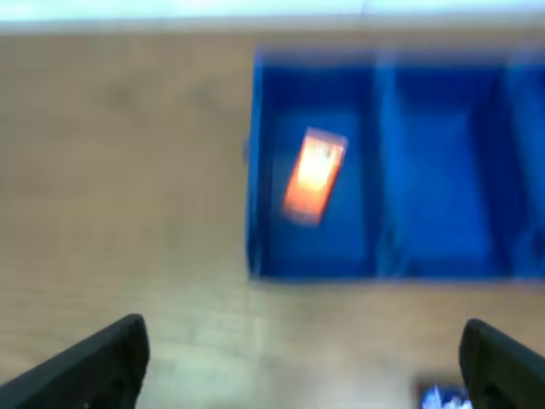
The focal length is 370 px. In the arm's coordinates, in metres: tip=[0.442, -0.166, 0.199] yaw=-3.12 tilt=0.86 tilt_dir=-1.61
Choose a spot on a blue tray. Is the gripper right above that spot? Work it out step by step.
Blue tray: pixel (439, 264)
Spot straight below the gripper: (291, 351)
Offset right in the picture: about 0.116 m
Offset up in the picture: about 0.070 m
Picture right, in the arm's axes = (cos(yaw), sin(yaw)) = (cos(-3.12), sin(-3.12)) = (-1.000, -0.022)
Picture up, in the arm's axes = (-sin(yaw), cos(yaw)) = (0.022, -1.000)
Move = offset right * picture right + offset up * picture up = 0.116 * (-1.000, -0.022) + 0.070 * (0.022, -1.000) = (-0.114, -0.073) m
Target = tip + move = (0.442, -0.166) + (-0.114, -0.073) = (0.328, -0.239) m
Distance to move = sqrt((-0.114)^2 + (-0.073)^2) = 0.135 m
Lined up (within 0.02 m)? 0.135 >= 0.02, so no
